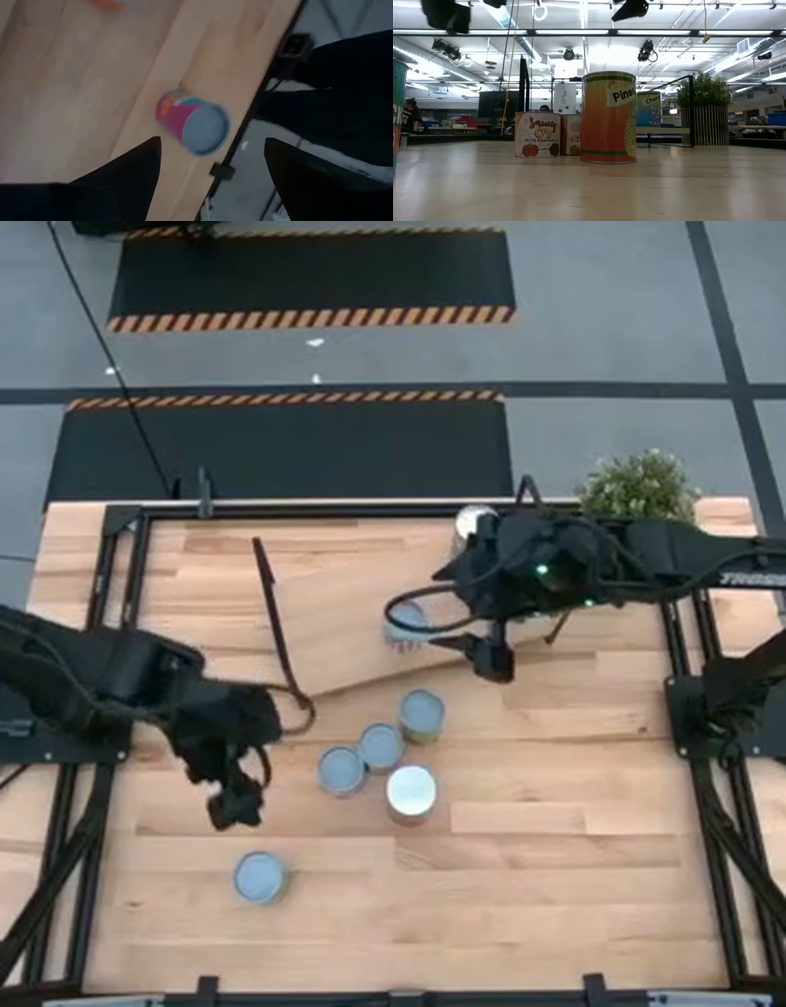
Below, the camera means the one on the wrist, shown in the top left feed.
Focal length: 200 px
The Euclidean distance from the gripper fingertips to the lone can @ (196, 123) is 10.8 cm.
